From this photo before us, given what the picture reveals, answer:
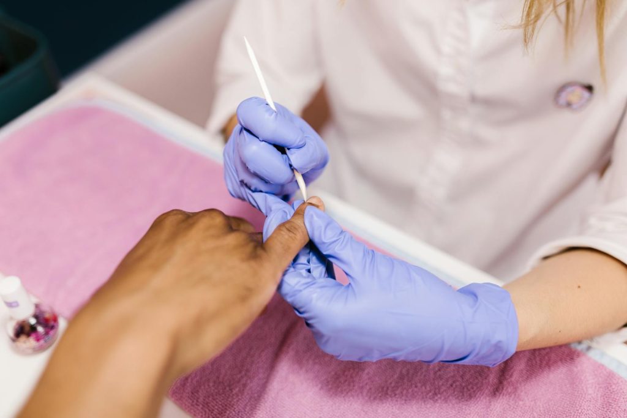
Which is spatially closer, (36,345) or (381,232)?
(36,345)

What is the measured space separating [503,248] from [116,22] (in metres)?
1.34

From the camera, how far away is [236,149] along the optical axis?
69cm

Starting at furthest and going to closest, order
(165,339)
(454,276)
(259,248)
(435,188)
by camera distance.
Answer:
1. (435,188)
2. (454,276)
3. (259,248)
4. (165,339)

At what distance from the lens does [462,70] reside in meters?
0.77

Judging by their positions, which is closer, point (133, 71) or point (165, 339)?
point (165, 339)

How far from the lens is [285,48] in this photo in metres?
0.91

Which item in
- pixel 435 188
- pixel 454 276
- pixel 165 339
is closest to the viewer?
pixel 165 339

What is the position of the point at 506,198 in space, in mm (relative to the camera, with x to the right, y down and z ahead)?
(333, -18, 898)

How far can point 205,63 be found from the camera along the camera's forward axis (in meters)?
1.45

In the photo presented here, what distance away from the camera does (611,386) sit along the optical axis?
0.60 meters

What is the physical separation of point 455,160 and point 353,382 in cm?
44

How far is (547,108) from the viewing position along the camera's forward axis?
780mm

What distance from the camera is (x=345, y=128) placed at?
1007mm

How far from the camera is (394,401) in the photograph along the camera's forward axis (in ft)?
1.94

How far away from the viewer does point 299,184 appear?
66 centimetres

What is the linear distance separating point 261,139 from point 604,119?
490 millimetres

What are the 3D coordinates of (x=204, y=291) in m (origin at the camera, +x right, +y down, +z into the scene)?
(-0.10, 0.08, 0.49)

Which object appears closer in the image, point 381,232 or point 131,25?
point 381,232

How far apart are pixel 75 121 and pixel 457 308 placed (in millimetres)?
708

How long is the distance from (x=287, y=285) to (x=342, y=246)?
74 millimetres

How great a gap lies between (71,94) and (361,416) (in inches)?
29.7

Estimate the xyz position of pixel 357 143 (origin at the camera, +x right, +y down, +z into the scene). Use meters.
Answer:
(0.09, -0.13, 1.01)
